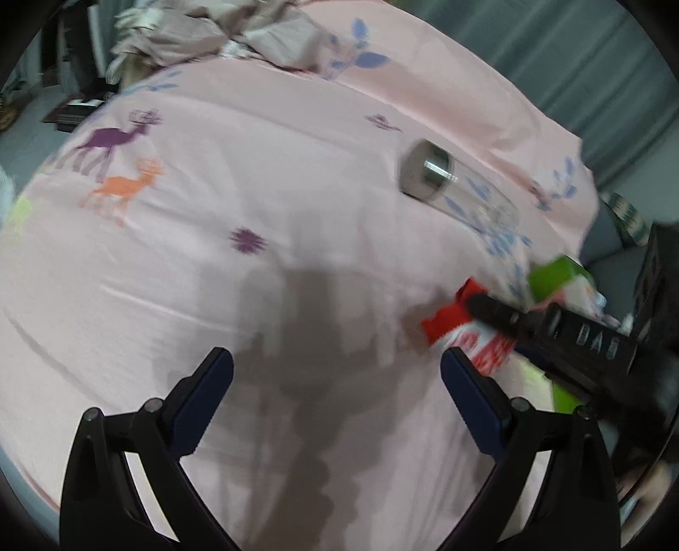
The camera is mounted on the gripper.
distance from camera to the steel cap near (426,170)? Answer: roughly 23.9 centimetres
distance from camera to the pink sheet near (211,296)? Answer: roughly 15.3 centimetres
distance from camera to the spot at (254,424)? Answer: roughly 12.8 centimetres
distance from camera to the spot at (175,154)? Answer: roughly 18.2 centimetres
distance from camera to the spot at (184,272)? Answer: roughly 15.1 centimetres
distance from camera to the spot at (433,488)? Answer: roughly 14.2 centimetres
